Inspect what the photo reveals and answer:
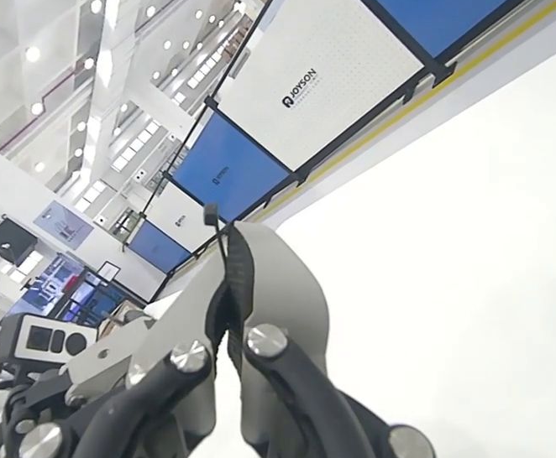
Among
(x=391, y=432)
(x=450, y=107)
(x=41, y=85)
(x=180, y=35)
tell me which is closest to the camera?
(x=391, y=432)

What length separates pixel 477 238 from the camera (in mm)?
314

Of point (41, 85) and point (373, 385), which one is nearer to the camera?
point (373, 385)

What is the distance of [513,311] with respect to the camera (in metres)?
0.244

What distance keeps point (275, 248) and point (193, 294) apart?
0.027 meters

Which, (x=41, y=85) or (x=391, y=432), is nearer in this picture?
(x=391, y=432)

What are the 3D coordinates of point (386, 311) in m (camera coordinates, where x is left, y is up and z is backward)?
(-0.094, -0.074, -0.337)

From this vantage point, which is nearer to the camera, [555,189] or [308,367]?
[308,367]

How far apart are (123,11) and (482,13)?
18.395ft

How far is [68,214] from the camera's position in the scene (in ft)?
16.471

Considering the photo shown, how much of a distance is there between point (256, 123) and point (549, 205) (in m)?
3.045

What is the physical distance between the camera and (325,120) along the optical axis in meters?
2.939

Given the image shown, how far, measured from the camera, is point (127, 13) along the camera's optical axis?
5.970m

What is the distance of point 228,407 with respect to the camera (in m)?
0.432

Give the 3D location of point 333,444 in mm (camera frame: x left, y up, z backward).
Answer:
(-10, -38, -65)

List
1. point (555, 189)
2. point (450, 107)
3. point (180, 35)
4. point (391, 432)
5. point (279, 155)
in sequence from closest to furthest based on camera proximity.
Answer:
point (391, 432), point (555, 189), point (450, 107), point (279, 155), point (180, 35)

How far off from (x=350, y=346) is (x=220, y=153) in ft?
10.967

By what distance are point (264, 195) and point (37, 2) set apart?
469.5 centimetres

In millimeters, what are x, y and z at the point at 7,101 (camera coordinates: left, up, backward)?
(4175, 1975, -5528)

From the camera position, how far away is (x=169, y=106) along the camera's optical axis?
641.1 cm

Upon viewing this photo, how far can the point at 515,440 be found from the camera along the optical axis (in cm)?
19.1

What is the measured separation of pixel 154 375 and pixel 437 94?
249.4cm

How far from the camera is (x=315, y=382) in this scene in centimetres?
7.7
